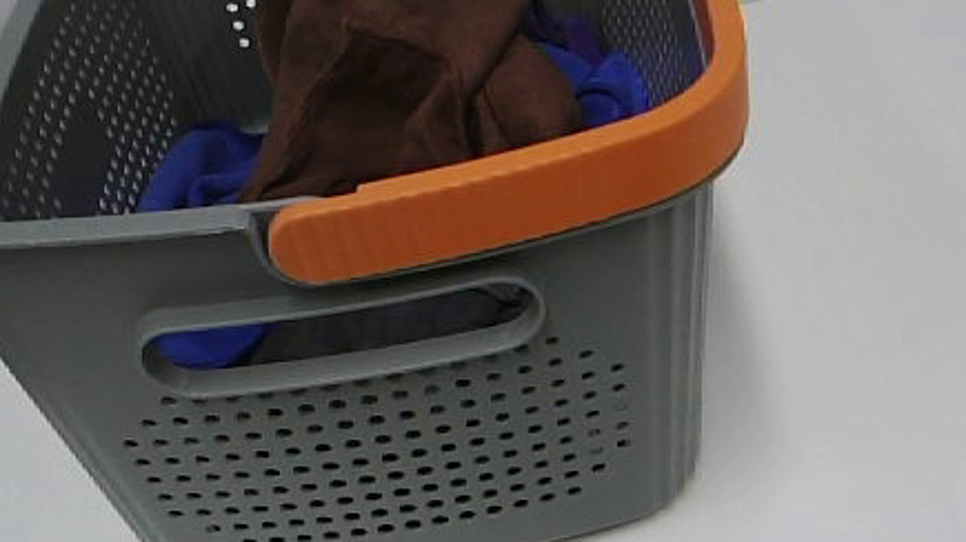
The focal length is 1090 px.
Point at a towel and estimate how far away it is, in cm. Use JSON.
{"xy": [398, 61], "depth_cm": 48.3}
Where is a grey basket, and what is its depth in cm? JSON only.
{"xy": [411, 447], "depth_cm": 37.5}
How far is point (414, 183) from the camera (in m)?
0.288
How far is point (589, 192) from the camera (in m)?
0.297
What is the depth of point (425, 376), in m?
0.348
